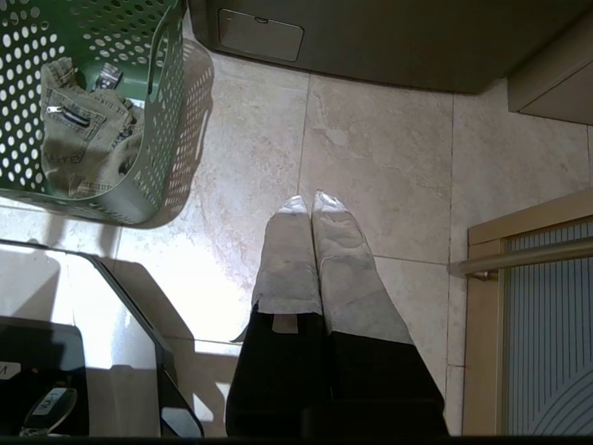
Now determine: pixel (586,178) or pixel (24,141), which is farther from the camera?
pixel (586,178)

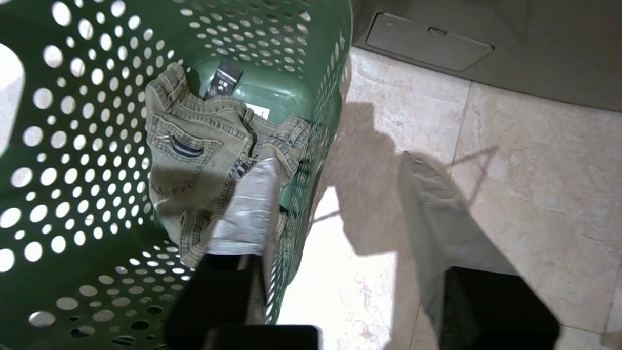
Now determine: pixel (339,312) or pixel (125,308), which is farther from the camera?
pixel (339,312)

